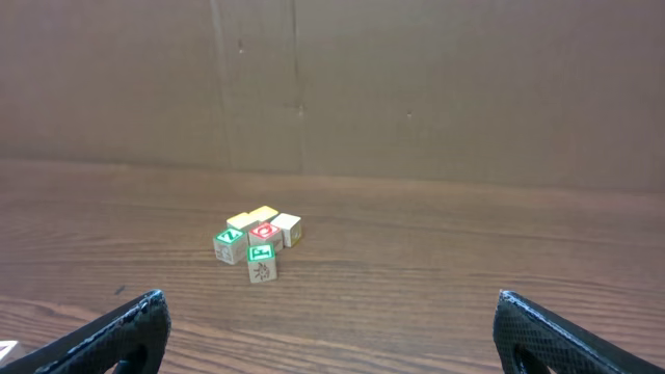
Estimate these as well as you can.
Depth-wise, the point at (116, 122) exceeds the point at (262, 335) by 372 mm.
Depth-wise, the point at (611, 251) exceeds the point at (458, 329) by 99 mm.
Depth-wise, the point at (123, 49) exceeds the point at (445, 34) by 112 mm.
